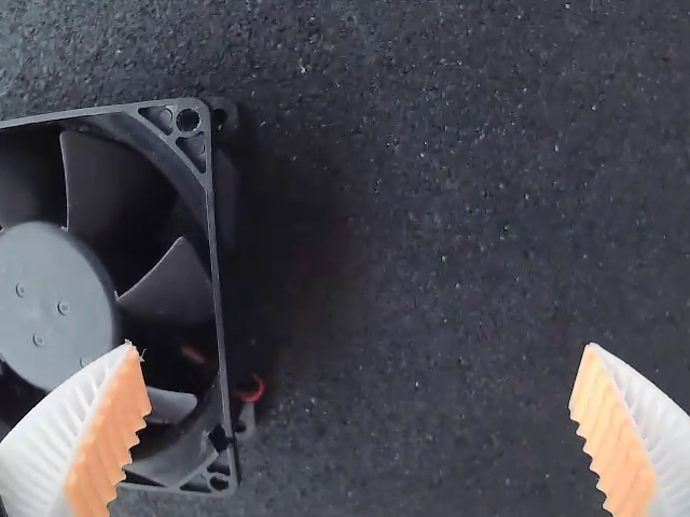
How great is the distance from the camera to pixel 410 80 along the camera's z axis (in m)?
0.139

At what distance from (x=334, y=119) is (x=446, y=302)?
55 millimetres

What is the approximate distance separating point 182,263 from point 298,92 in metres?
0.051

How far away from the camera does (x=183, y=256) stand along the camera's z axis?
0.399 ft

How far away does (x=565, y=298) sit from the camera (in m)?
0.155

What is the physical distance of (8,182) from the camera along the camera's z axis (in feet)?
0.383

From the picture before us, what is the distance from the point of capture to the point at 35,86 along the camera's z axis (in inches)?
5.43

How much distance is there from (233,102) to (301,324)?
0.199ft

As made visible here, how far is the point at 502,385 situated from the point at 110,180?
117 mm

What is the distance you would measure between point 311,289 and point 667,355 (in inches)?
4.40

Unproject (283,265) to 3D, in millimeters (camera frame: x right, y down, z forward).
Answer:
(-18, -2, 152)

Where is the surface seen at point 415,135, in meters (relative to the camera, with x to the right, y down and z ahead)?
(0.015, -0.034, 0.143)

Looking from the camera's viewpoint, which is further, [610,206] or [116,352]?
[610,206]

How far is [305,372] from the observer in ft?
0.528

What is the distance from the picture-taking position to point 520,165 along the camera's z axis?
0.144 meters

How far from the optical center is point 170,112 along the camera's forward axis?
0.113 m

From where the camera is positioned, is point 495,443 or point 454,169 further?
point 495,443

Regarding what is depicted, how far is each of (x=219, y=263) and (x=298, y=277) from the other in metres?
0.034

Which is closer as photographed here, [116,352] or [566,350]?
[116,352]

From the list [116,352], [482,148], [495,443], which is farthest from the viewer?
[495,443]

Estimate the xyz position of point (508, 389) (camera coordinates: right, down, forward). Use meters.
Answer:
(0.044, 0.034, 0.162)

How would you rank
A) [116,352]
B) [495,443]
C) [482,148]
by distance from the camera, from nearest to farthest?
1. [116,352]
2. [482,148]
3. [495,443]

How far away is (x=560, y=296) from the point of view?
15.4cm
